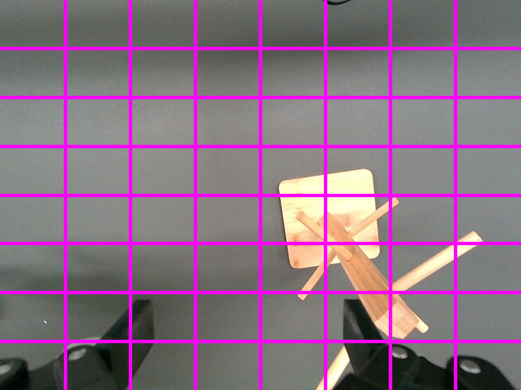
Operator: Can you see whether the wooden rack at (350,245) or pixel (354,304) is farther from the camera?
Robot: The wooden rack at (350,245).
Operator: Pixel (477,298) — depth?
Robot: 59.2 centimeters.
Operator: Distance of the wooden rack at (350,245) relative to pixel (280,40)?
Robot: 36.7 centimeters.
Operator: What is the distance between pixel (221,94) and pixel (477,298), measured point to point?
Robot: 59.5 centimeters.
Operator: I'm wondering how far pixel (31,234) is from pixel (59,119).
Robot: 21.9 centimeters.
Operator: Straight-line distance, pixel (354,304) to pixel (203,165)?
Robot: 46.7 centimeters.
